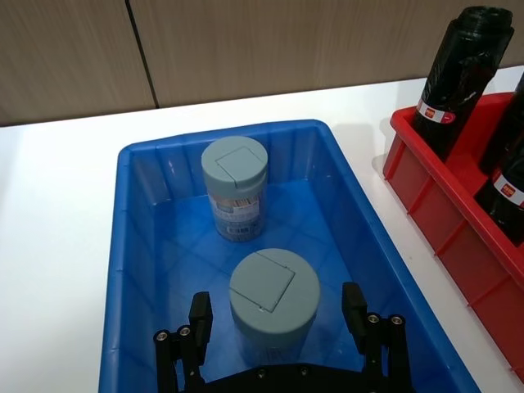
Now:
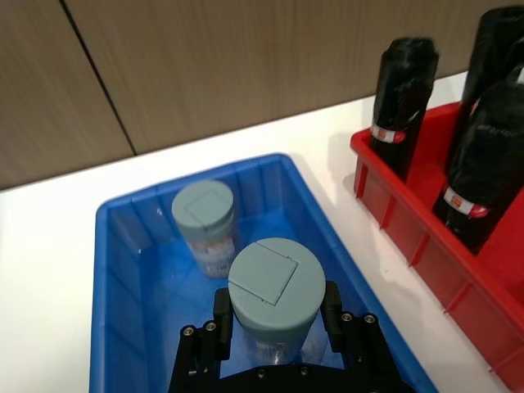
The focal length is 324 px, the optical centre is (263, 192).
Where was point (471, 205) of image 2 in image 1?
[523, 196]
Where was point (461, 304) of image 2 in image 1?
[490, 298]
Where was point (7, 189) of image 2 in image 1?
[22, 125]
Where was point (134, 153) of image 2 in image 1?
[156, 106]
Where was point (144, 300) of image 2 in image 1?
[157, 253]
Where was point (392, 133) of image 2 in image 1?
[441, 114]
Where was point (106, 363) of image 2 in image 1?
[122, 308]
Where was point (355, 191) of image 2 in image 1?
[385, 173]
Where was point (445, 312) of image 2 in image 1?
[468, 306]
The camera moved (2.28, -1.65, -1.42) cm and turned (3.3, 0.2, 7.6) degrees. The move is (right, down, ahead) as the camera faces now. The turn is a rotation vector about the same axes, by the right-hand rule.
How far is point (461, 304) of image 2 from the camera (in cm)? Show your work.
Match in image 1: (490, 298)
Lens distortion: small
With the camera's turn undone = (490, 298) rotated by (-3.3, -0.2, -7.6) degrees = (506, 287)
Shift in x = 506 - 461 = 45 px
Pixels from centre = 506 - 263 = 243 px
Depth = (focal length · move right - pixels from centre · move ahead) / shift = (324 · 2.28 - 243 · (-1.42)) / 45 = (738.72 - (-345.06)) / 45 = 1083.78 / 45 = 24.1 cm
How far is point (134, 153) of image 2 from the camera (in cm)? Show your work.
Match in image 1: (156, 106)
Lens distortion: small
With the camera's turn undone = (156, 106) rotated by (-3.3, -0.2, -7.6) degrees = (147, 140)
Shift in x = 147 - 134 = 13 px
Pixels from centre = 147 - 263 = -116 px
Depth = (focal length · move right - pixels from centre · move ahead) / shift = (324 · 2.28 - (-116) · (-1.42)) / 13 = (738.72 - 164.72) / 13 = 574 / 13 = 44.2 cm
